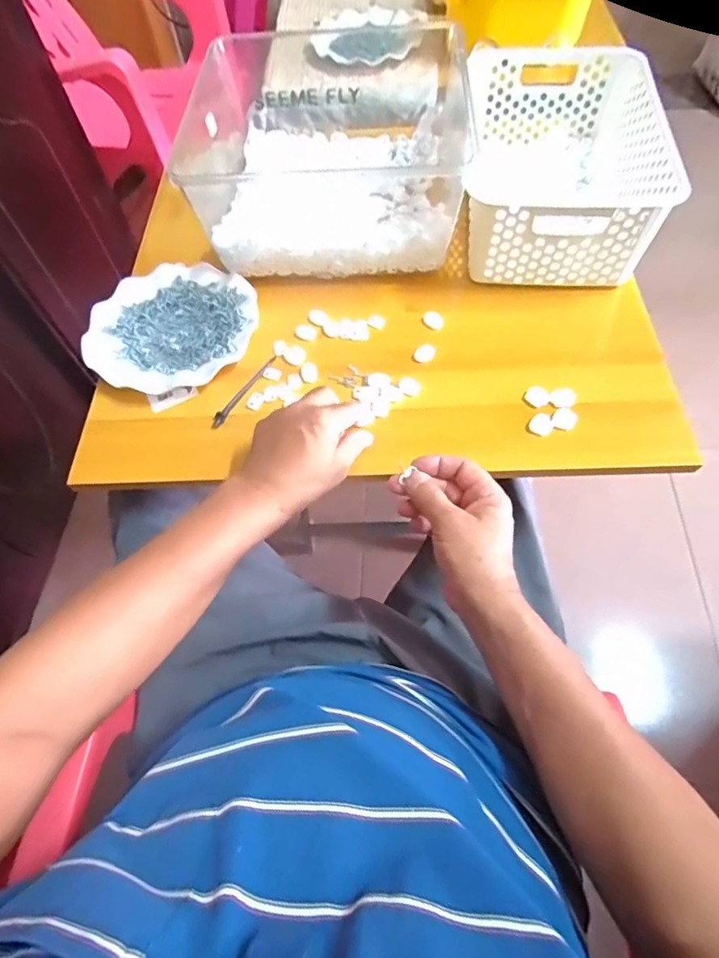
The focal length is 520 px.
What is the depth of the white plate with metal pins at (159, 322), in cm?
58.3
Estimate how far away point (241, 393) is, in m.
0.545
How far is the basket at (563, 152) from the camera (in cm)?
61.2
